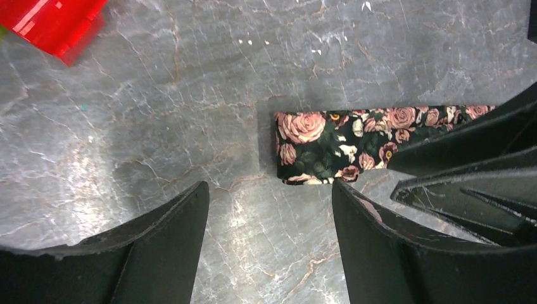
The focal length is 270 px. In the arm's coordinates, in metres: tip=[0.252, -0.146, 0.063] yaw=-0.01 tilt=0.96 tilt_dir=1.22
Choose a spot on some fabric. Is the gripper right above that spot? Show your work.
Fabric: at (334, 144)
Where the gripper would land: (237, 178)
Error right in the picture ≈ 0.055 m
Error up in the picture ≈ 0.024 m
Picture right, in the arm's axes = (cos(yaw), sin(yaw)) = (cos(-0.01), sin(-0.01)) = (1.000, -0.010)
Picture up, in the arm's axes = (-sin(yaw), cos(yaw)) = (0.010, 1.000)
Move = error right · picture right + error up · picture up = 0.055 · (1.000, -0.010) + 0.024 · (0.010, 1.000) = (0.055, 0.023) m
New position = tip + move = (0.252, -0.146) + (0.055, 0.023) = (0.307, -0.123) m
Length of the move = √(0.055² + 0.023²) = 0.060 m
Lined up (within 0.02 m)? 0.060 ≥ 0.02, so no
